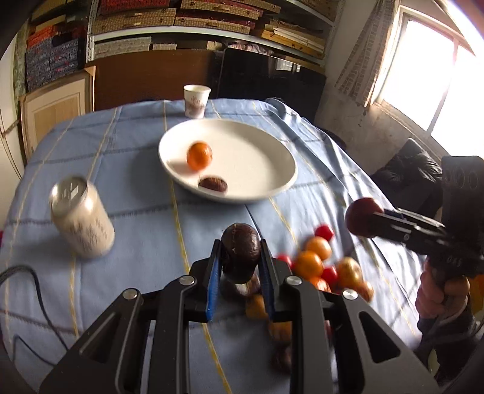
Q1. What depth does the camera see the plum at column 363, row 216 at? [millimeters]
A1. The depth is 131 mm.

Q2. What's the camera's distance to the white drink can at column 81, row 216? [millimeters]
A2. I'd say 130 mm.

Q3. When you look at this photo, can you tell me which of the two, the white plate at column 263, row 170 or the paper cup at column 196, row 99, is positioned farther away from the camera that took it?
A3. The paper cup is more distant.

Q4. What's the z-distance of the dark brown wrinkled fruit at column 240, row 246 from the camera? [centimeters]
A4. It's about 10.5 cm away.

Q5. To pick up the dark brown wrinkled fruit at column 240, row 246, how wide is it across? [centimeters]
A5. Best guess: 2.3 cm.

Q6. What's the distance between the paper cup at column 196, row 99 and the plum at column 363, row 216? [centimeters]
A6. Straight line: 45.2 cm.

